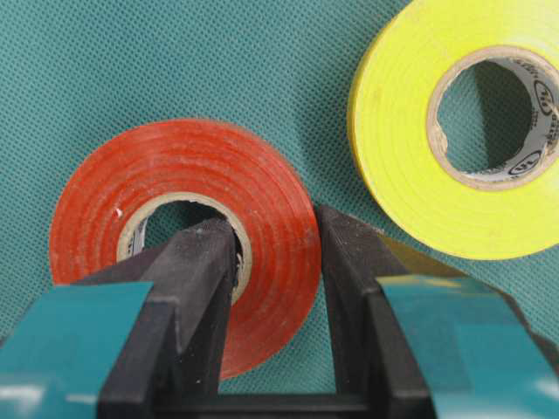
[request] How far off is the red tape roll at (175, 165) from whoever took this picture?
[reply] The red tape roll at (175, 165) has a depth from the camera of 5.1 in.
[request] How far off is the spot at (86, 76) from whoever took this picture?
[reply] The spot at (86, 76) has a depth from the camera of 5.9 in.
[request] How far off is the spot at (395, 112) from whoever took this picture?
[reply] The spot at (395, 112) has a depth from the camera of 5.1 in.
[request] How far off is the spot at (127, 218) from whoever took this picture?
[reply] The spot at (127, 218) has a depth from the camera of 5.2 in.
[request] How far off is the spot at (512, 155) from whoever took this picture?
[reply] The spot at (512, 155) has a depth from the camera of 5.9 in.
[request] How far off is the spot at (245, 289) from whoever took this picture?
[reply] The spot at (245, 289) has a depth from the camera of 5.4 in.
